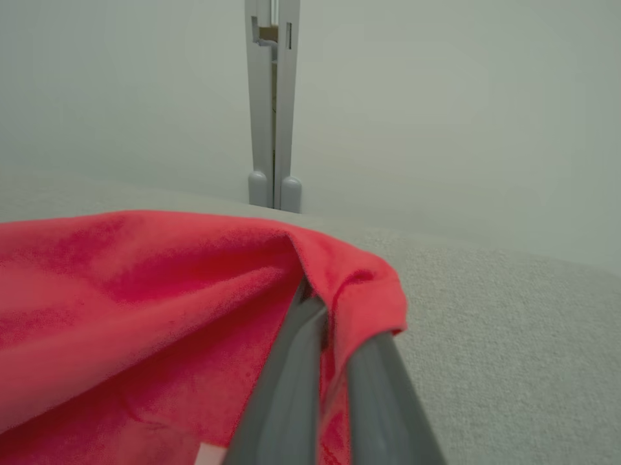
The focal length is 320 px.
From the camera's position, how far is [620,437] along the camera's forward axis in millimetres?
203

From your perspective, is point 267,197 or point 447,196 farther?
point 267,197

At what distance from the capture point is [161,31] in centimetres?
51.1

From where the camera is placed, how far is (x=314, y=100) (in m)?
0.538

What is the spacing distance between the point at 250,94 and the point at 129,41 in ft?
0.701

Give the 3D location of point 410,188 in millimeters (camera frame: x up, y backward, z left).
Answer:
(85, -609, -194)

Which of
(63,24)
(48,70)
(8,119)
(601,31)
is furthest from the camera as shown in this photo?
(8,119)

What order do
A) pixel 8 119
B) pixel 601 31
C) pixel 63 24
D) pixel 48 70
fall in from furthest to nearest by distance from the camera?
pixel 8 119 > pixel 48 70 > pixel 63 24 > pixel 601 31

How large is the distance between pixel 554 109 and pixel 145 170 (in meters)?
0.765

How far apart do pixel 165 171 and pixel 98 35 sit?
0.257 meters

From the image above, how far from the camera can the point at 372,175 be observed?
0.608 m

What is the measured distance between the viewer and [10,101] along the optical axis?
65.1 cm

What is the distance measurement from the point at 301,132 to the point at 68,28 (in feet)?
1.406

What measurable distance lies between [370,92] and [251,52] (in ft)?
0.651

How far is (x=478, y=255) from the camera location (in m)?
0.339

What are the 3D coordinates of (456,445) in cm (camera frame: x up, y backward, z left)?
(-13.1, -19.1, -9.0)

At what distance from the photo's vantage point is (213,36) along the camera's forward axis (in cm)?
50.2

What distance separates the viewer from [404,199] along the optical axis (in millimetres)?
626

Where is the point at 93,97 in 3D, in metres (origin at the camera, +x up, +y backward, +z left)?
(0.256, -0.610, 0.408)

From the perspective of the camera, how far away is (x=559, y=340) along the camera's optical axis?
0.260 m

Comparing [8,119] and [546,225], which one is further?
[8,119]

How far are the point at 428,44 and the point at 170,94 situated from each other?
1.440ft
